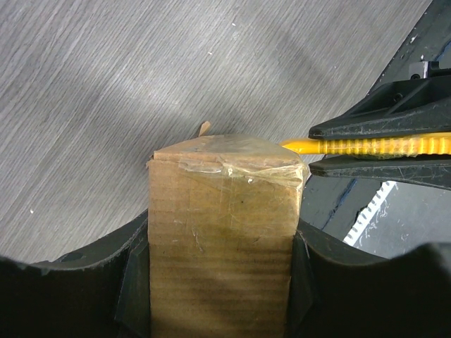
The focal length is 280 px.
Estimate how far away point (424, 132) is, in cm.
13.3
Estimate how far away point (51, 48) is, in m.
0.207
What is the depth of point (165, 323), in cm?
9.8
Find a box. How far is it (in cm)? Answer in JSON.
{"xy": [226, 191], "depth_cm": 8.9}
